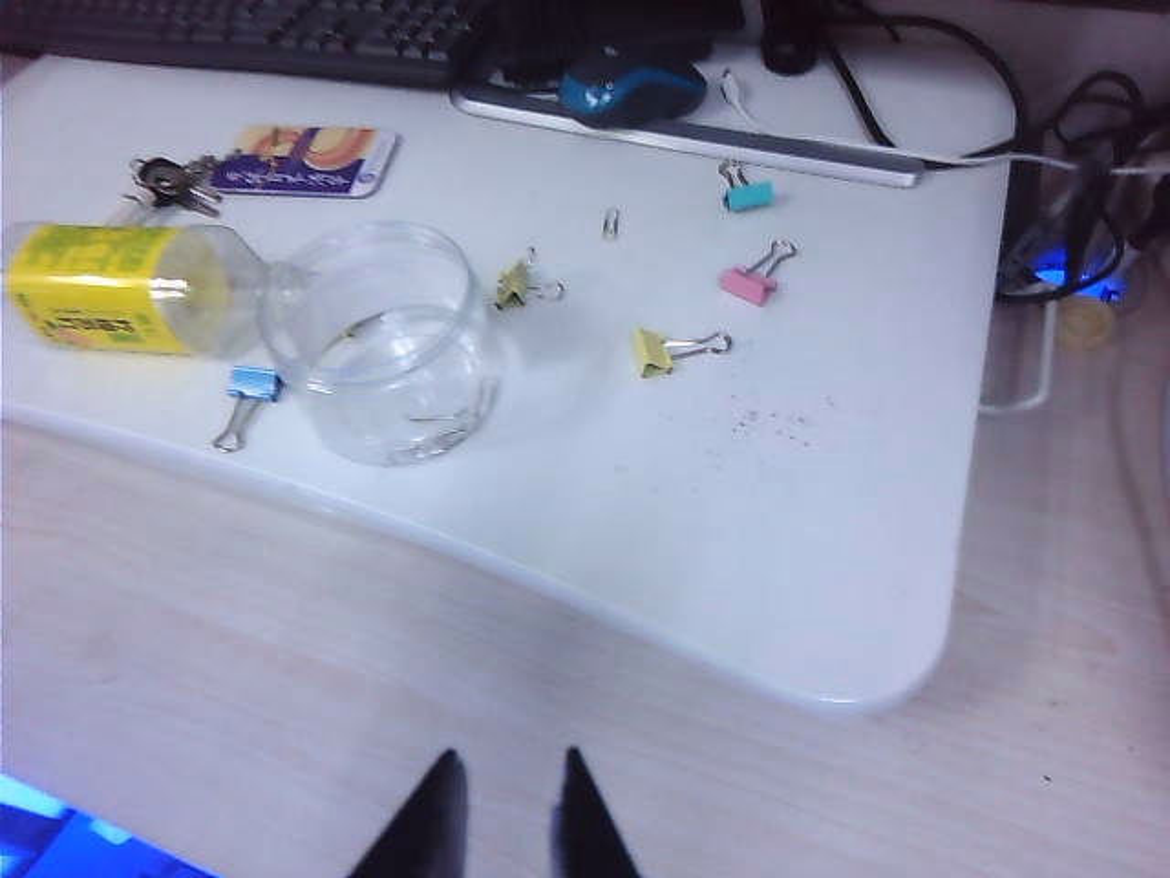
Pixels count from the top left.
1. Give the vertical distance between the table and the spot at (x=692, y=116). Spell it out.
zero millimetres
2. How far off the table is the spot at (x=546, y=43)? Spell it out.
twenty-six millimetres
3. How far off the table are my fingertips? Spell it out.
two hundred twenty-one millimetres
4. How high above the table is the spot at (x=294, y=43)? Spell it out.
twenty-four millimetres
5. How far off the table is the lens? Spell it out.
three hundred nineteen millimetres
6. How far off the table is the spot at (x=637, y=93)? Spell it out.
twenty-nine millimetres
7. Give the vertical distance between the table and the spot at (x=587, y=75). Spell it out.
thirty-eight millimetres
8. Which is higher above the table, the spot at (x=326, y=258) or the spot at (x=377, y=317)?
the spot at (x=326, y=258)
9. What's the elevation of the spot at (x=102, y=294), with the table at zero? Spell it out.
forty-nine millimetres
